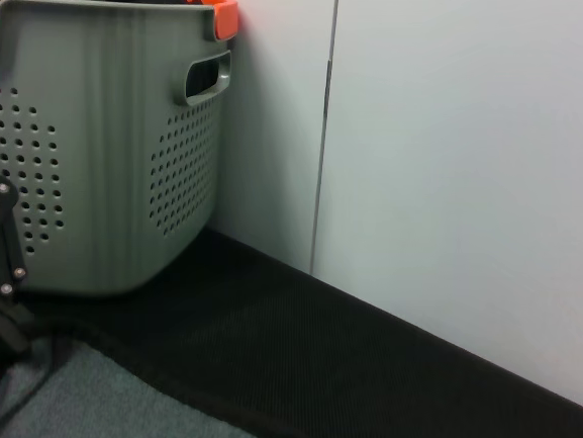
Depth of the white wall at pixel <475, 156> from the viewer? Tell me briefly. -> 40.6 cm from the camera.
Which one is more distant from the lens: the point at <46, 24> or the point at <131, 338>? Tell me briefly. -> the point at <131, 338>
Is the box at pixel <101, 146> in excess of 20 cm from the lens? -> yes
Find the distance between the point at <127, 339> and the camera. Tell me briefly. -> Roughly 38.2 cm from the viewpoint.
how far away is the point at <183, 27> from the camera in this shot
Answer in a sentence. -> Its depth is about 39.6 cm.
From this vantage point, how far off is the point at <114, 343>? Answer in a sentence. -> The camera is 37.5 cm from the point at <114, 343>.
